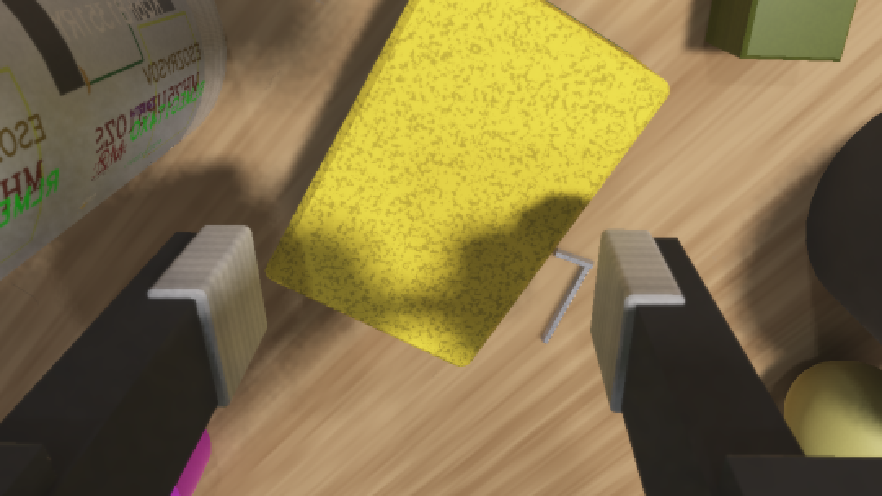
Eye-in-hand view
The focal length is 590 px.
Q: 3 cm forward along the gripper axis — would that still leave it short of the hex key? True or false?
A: True.
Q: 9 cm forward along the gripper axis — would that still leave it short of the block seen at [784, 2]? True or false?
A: False.
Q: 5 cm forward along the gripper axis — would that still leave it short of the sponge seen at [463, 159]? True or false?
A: False.
